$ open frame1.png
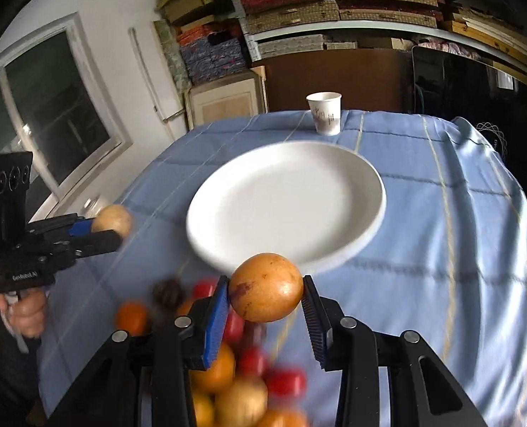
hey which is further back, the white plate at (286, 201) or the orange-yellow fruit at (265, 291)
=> the white plate
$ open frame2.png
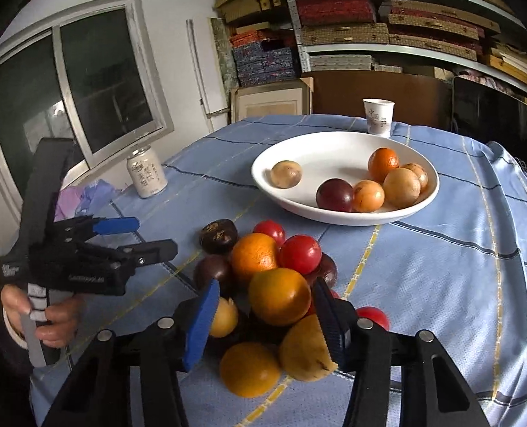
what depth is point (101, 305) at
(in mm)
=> around 185 millimetres
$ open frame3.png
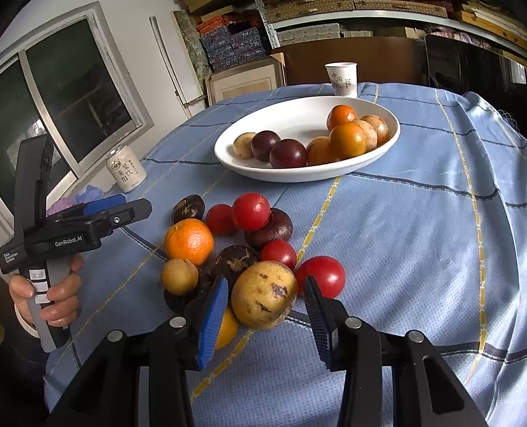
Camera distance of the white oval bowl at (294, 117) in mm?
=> around 365 millimetres
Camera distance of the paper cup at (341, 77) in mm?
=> around 388 millimetres
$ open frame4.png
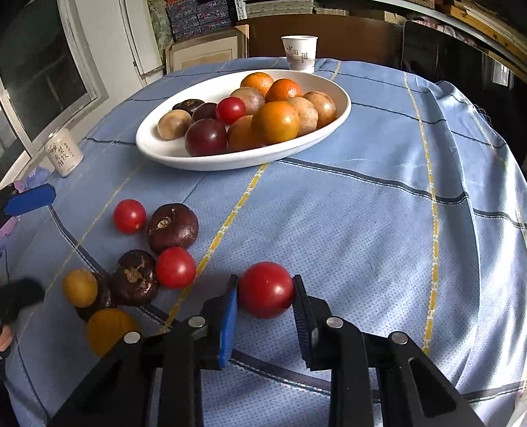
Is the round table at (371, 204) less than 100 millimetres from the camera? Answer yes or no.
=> no
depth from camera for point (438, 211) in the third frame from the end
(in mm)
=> around 209 millimetres
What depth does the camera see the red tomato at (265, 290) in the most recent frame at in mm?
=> around 100 millimetres
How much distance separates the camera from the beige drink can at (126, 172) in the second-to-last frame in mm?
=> around 365 millimetres
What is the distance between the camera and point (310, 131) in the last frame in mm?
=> around 182 millimetres
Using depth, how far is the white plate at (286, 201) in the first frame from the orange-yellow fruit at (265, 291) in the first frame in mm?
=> around 211 millimetres
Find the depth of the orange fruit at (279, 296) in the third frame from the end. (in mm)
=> around 116 millimetres
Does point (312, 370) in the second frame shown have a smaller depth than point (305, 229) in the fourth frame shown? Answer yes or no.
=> yes
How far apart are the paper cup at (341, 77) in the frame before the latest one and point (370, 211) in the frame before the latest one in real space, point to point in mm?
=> around 368 millimetres
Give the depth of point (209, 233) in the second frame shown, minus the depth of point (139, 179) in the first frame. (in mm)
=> -286 millimetres
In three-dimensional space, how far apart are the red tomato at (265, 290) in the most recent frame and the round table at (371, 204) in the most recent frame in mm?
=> around 112 millimetres
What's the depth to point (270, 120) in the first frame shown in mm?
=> around 568 millimetres
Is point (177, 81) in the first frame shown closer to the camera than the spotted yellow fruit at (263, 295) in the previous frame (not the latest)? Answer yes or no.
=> no
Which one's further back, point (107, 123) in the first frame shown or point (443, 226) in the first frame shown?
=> point (107, 123) in the first frame shown
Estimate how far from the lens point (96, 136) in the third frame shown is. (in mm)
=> around 1032 millimetres
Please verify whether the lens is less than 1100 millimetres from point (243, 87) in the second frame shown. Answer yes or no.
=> no
